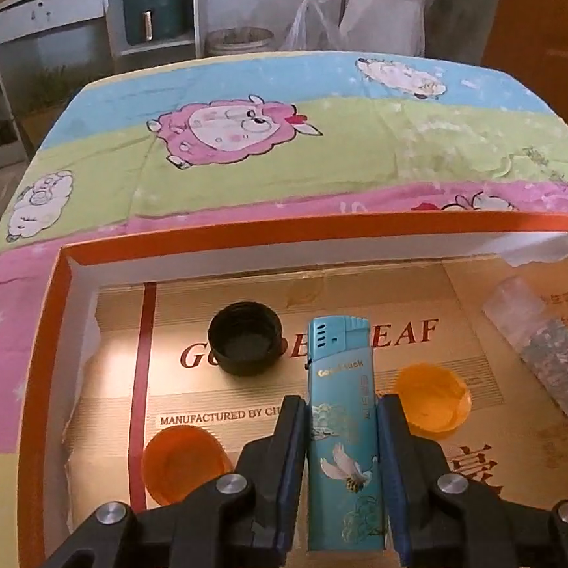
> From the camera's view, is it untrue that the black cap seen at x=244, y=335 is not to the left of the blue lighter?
Yes
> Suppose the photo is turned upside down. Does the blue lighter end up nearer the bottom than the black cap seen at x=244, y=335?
No
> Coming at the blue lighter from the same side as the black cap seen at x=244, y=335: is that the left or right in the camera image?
Left
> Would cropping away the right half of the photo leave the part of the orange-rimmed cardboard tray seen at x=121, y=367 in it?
Yes
